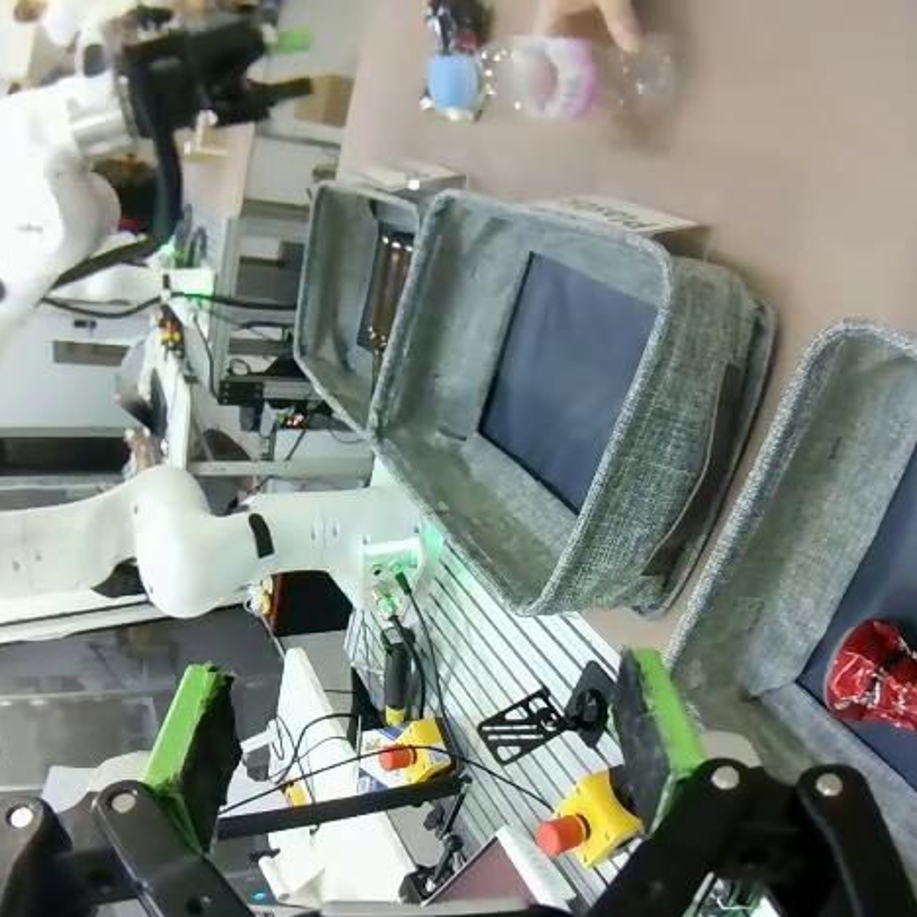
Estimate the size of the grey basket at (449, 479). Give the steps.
True span ≈ 22.6 cm
Edges: (509, 605), (614, 228)
Span in pixels = √((614 - 509)² + (605 - 228)²) = 391 px
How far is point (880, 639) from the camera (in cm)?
27.2
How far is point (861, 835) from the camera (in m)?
0.081
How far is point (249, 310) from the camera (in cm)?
211.5
